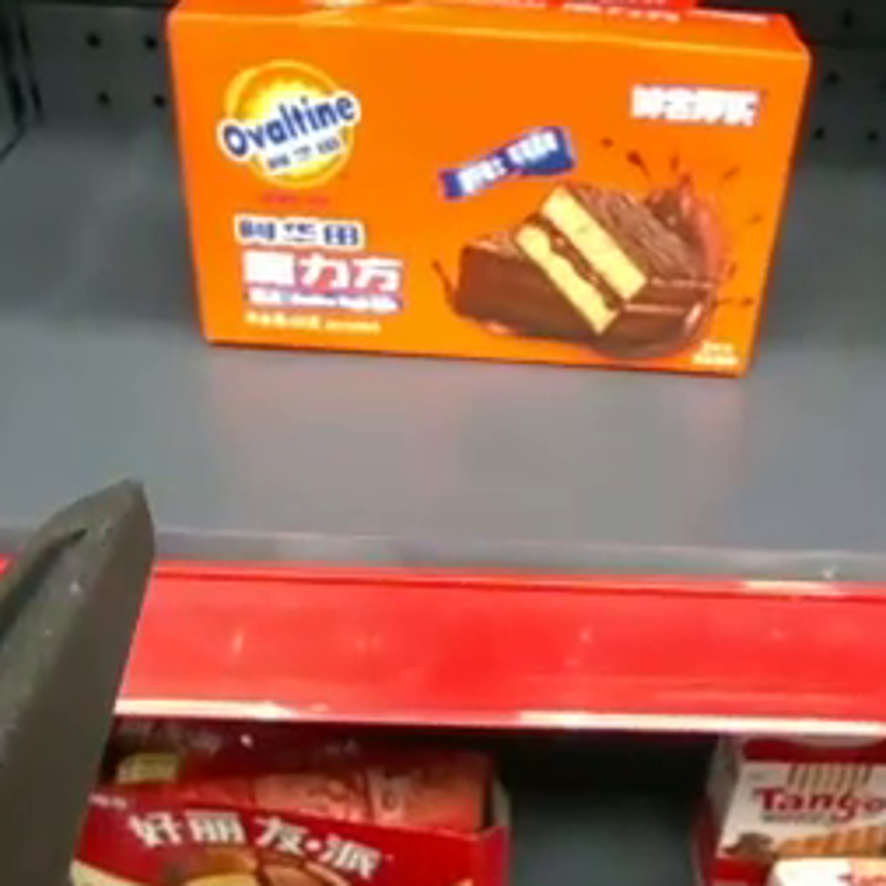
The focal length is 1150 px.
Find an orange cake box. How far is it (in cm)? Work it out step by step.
Pixel: (488, 169)
Edge pixels: (182, 156), (784, 192)
Apparent span = √((784 − 182)² + (192 − 156)²) = 603 px
Real span ≈ 17.7 cm
Depth = focal length × real span ÷ apparent span = 1150 × 17.7 ÷ 603 = 33.8 cm
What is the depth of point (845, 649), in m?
0.308
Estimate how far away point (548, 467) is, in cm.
32.5
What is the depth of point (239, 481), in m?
0.310
